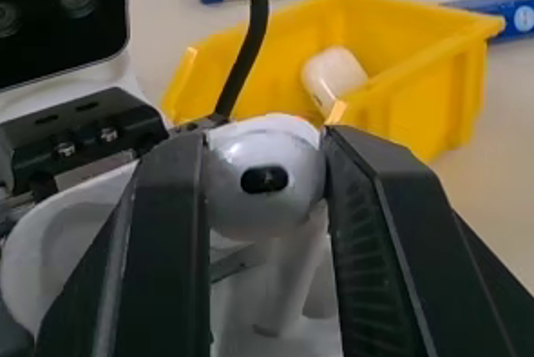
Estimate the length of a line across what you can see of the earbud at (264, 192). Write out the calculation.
True span: about 1.7 cm
Edge pixels: (264, 116), (264, 240)
Apparent span = 240 - 116 = 124 px
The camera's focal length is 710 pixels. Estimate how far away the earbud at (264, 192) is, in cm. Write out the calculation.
Depth = focal length * true span / apparent span = 710 * 1.7 / 124 = 9.7 cm
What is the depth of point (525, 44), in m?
0.603
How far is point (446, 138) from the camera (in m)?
0.451
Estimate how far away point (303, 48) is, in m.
0.502
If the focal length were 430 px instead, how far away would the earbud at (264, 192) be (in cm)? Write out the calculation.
Depth = focal length * true span / apparent span = 430 * 1.7 / 124 = 5.9 cm
